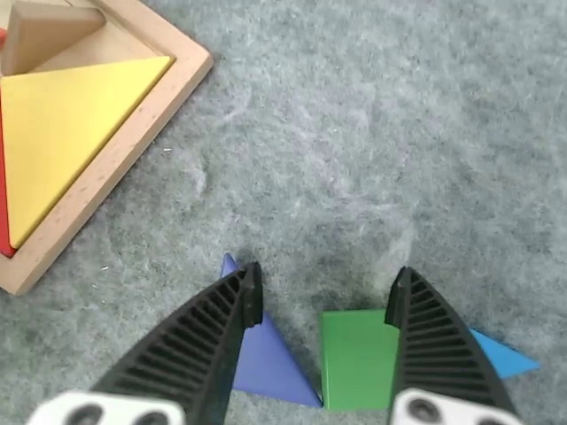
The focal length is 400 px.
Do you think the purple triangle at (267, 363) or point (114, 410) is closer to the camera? Point (114, 410)
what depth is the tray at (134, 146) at 0.171 meters
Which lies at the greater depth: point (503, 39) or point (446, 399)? Point (503, 39)
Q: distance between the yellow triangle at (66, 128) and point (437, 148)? 0.159 meters
